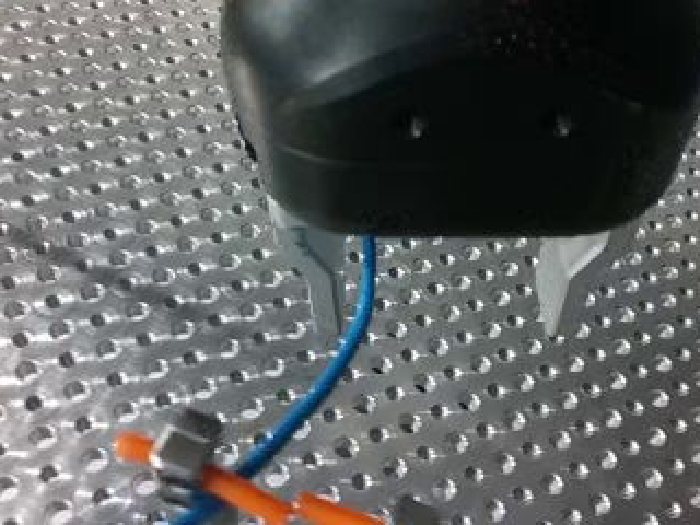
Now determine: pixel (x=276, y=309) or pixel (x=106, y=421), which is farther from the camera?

pixel (x=276, y=309)

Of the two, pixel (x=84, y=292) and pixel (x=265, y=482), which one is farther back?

pixel (x=84, y=292)

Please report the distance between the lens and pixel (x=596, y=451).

27.2 cm

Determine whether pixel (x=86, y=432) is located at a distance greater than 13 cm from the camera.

yes

